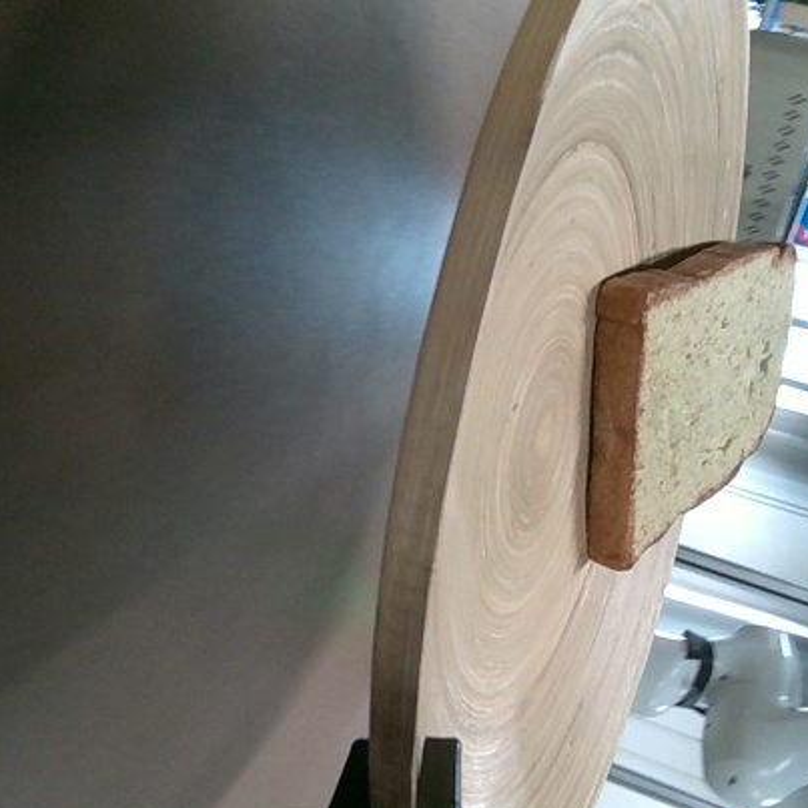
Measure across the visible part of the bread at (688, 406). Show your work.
True span: about 9.3 cm
Edges: (683, 513), (697, 245)
Span in the image = sqrt((697 - 683)^2 + (513 - 245)^2) = 268 px
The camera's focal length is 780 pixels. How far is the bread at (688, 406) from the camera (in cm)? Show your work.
Depth = focal length * true span / span in the image = 780 * 9.3 / 268 = 27.1 cm
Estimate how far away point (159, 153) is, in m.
0.171
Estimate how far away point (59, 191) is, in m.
0.149
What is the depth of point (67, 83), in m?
0.142
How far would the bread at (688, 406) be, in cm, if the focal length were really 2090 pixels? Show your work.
Depth = focal length * true span / span in the image = 2090 * 9.3 / 268 = 72.5 cm
